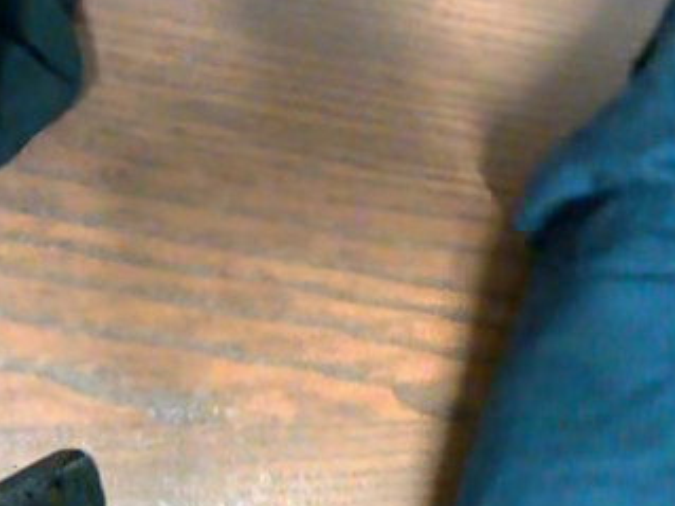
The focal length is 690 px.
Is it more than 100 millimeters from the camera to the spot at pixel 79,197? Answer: yes
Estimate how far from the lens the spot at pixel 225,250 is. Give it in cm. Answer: Close to 24.1 centimeters.
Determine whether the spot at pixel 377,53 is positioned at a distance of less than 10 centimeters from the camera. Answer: no
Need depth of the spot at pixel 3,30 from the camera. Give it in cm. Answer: Looks like 21.6 centimeters.
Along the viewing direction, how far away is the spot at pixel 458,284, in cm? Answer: That's 25.8 centimeters.
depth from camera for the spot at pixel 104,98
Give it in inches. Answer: 9.5 inches or so.
